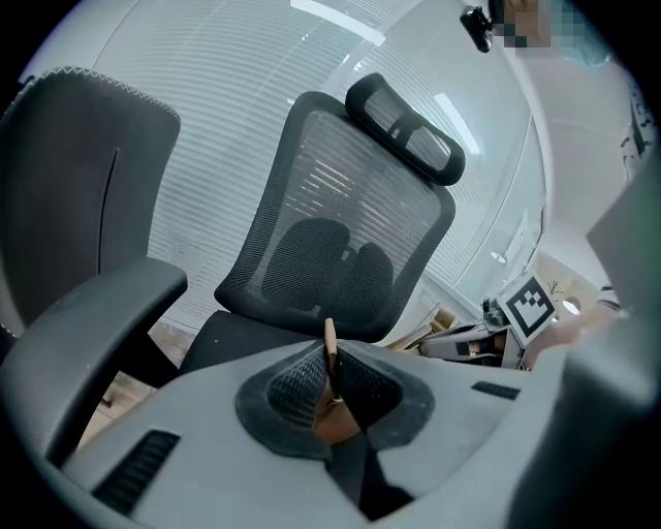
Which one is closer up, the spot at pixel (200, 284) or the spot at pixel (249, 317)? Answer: the spot at pixel (249, 317)
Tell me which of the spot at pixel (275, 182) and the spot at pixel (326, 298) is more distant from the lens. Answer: the spot at pixel (326, 298)
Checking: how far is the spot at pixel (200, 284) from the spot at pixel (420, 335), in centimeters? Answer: 70 cm
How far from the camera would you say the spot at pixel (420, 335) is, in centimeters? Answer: 25 cm
